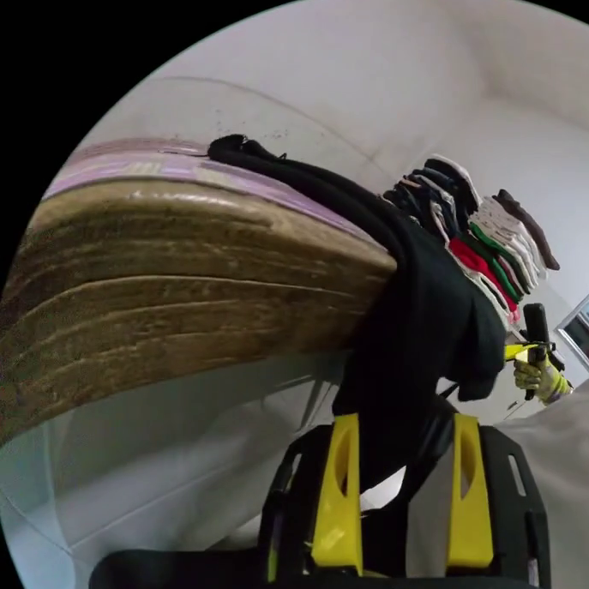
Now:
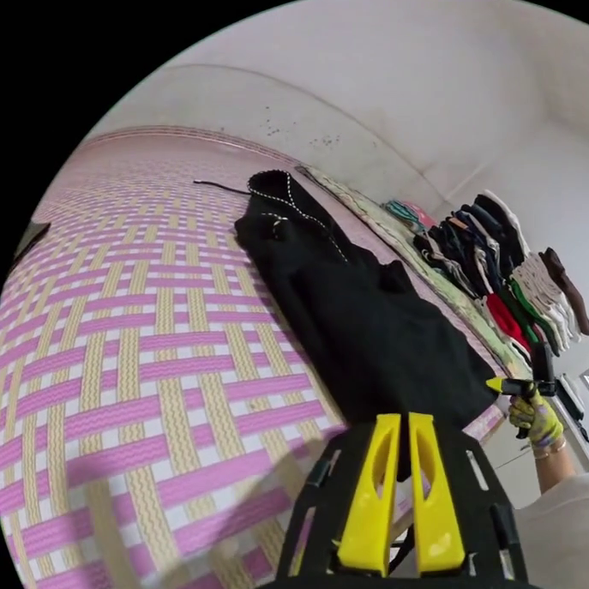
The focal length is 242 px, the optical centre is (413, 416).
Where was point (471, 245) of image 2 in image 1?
[426, 200]
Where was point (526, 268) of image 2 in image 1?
[483, 211]
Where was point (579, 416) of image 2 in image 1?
[561, 367]
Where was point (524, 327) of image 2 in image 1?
[490, 261]
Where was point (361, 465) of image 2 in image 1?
moved
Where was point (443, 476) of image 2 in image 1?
moved
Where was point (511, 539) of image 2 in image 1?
on the gripper
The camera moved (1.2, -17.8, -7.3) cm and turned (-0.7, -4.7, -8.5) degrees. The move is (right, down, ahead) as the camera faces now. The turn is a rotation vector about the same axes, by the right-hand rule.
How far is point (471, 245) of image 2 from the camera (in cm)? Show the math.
In image 1: (426, 200)
Lens distortion: too large to triangulate
Estimated depth ≈ 76.9 cm
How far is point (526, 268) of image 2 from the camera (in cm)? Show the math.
In image 1: (483, 211)
Lens distortion: too large to triangulate
Estimated depth ≈ 69.5 cm
